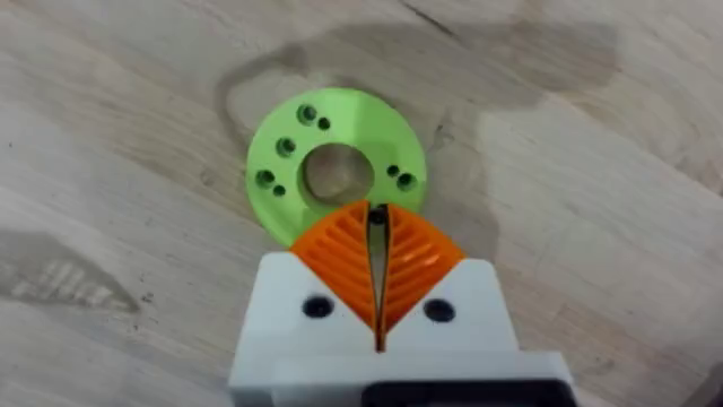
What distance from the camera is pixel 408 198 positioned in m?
0.21

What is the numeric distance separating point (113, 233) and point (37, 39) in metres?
0.10

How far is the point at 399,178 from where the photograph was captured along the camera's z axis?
0.21 meters

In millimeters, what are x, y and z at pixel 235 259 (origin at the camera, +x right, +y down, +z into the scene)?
(-74, 35, 234)

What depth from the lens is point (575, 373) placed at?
257 mm

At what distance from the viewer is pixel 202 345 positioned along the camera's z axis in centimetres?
24.8

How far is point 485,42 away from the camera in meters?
0.21

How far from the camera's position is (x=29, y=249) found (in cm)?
23.1

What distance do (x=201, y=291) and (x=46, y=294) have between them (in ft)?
0.29

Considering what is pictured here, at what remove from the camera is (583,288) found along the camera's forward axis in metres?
0.24

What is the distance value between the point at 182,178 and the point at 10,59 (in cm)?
9.9

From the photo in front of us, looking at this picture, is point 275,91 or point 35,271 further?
point 35,271

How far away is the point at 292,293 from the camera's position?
5.57 inches

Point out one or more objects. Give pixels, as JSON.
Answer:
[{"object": "lime-green ring-shaped vegetable", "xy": [296, 157]}]

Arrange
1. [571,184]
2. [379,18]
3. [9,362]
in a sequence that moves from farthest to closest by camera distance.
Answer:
1. [9,362]
2. [571,184]
3. [379,18]

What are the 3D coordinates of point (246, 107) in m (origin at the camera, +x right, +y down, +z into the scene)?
(-0.061, -0.046, 0.212)

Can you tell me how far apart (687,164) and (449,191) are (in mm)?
130

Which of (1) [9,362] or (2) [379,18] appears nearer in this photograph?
(2) [379,18]
